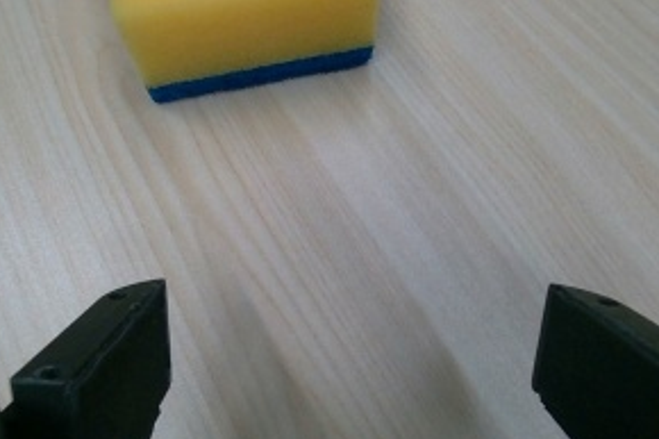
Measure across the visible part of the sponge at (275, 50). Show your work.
True size: about 6.8 cm
Opposite edges: (130, 50), (371, 50)
Size in the image = 371 - 130 = 241 px
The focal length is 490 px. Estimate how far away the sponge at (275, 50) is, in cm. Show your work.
Depth = focal length * true size / size in the image = 490 * 6.8 / 241 = 13.8 cm
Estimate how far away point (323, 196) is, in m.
0.14
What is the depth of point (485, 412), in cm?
12.4
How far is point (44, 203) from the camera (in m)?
0.14
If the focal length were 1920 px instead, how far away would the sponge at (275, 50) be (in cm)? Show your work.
Depth = focal length * true size / size in the image = 1920 * 6.8 / 241 = 54.2 cm
